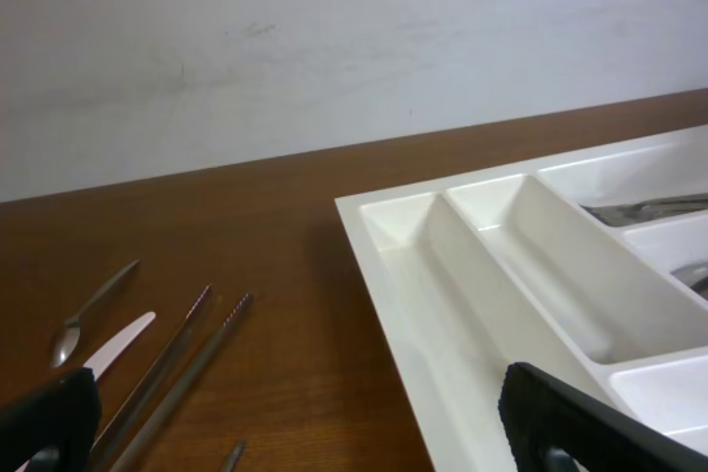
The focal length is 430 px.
**Question:** Gripper needs to go left or right to reach the tray located at (509, 282)?
**Answer:** Right.

**Question:** Gripper needs to go left or right to reach the metal utensil located at (67, 336)?
**Answer:** Left.

**Question:** Depth to the metal utensil located at (67, 336), please. Give it in cm.
**Answer:** Roughly 35.9cm.

**Question:** What's the approach-axis offset to the tray located at (509, 282) from the fingertips in cm?
**Answer:** Roughly 17.1cm.

